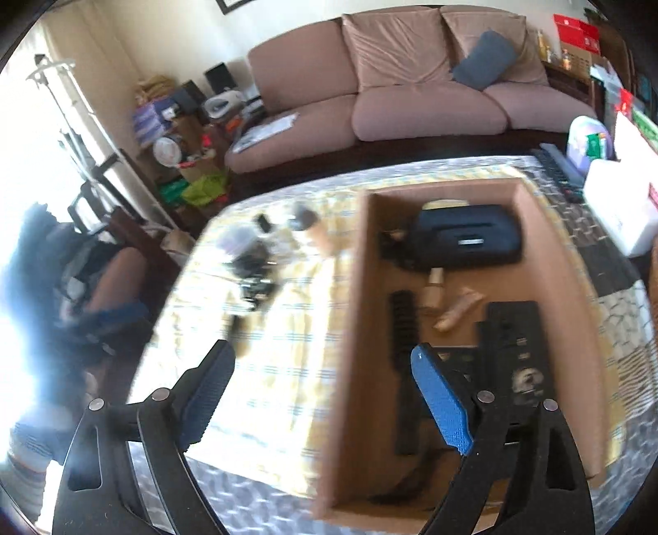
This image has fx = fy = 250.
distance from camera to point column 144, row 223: 47 inches
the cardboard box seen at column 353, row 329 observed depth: 8 inches
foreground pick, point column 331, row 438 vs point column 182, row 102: point column 331, row 438
